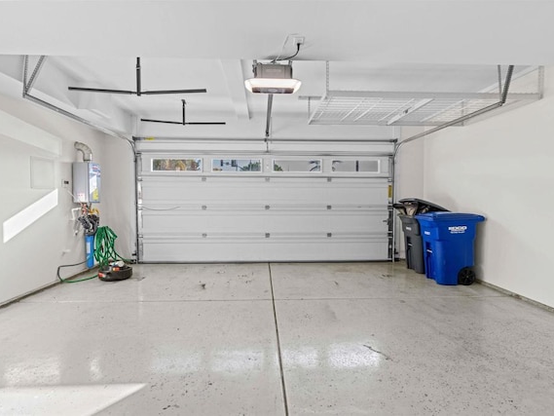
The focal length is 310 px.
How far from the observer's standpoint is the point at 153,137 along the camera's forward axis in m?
5.80

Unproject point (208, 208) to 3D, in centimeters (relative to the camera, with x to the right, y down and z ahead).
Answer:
(-128, 2, 587)

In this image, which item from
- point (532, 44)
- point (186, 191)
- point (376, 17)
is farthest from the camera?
point (186, 191)

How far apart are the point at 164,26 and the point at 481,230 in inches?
183

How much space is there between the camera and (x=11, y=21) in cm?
200

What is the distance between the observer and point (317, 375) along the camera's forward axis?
216 cm

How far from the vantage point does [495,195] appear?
4.21 metres

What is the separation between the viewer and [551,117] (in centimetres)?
343

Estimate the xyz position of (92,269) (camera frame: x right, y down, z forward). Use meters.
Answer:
(-3.16, 1.05, 5.36)

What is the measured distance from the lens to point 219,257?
5.89 metres

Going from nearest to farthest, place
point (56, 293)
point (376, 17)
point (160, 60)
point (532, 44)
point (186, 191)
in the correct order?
point (376, 17), point (532, 44), point (160, 60), point (56, 293), point (186, 191)

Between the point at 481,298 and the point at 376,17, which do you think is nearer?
the point at 376,17

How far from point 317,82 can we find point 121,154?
3908 millimetres

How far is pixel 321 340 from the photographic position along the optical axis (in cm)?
269

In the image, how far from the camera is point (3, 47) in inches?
91.2

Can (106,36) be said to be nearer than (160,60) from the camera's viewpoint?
Yes

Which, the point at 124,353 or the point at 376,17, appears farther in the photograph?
the point at 124,353

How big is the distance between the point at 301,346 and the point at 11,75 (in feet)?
12.1

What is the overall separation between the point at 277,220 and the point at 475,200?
322 centimetres

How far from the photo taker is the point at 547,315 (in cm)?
332

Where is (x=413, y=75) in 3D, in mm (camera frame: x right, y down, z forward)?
(1650, -1603, 3801)

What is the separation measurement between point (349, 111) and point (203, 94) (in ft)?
6.84

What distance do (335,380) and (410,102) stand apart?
3408mm
